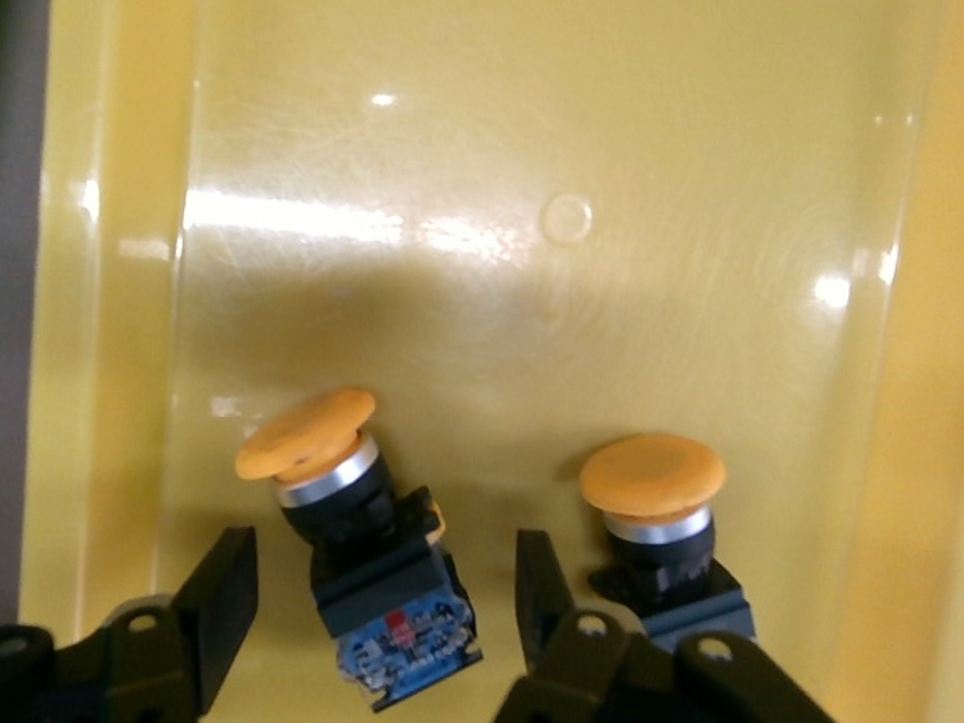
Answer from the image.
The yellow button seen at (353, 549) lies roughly 1.1cm from the fingertips.
